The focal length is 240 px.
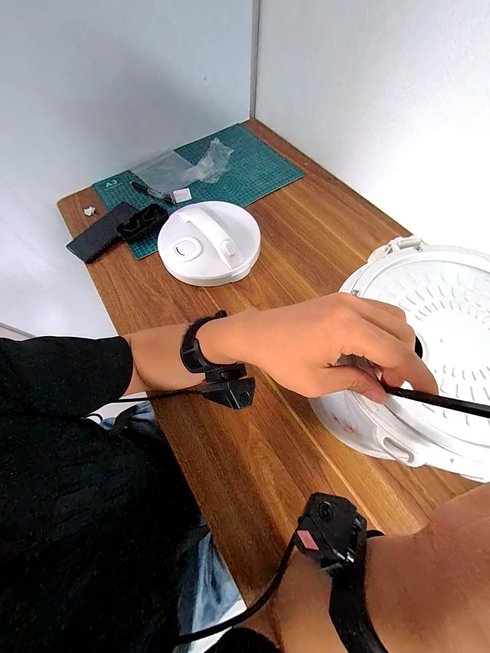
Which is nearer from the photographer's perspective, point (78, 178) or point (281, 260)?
point (281, 260)

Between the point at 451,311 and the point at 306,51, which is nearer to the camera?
the point at 451,311

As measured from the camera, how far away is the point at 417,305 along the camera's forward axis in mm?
213

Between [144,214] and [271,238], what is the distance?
272 millimetres

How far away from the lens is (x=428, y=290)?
21.7 cm

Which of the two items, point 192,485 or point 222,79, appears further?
point 222,79

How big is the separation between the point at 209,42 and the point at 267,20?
0.950 feet

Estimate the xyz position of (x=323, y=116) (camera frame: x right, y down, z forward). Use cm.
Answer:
(25.7, -68.8, 77.3)

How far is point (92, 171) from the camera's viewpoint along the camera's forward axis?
3.047 feet

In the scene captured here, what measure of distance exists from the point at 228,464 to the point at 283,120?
952 mm

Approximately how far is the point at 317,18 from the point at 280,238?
593 millimetres

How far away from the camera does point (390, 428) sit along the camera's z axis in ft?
0.595

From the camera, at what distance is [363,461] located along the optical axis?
0.324 metres

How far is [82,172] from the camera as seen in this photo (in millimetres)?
910

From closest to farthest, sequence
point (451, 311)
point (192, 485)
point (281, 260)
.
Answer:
point (451, 311)
point (192, 485)
point (281, 260)

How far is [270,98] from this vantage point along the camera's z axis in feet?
2.178

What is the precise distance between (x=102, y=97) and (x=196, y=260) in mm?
497

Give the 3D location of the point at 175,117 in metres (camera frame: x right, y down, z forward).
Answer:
(-0.170, -0.515, 0.581)

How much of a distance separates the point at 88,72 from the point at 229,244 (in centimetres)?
44.7

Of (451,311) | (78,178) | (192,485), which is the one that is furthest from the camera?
(78,178)

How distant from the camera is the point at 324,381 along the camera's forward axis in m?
0.164

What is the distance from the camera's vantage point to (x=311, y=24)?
0.594 metres

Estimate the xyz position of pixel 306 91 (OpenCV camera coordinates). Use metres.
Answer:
(0.185, -0.705, 0.709)
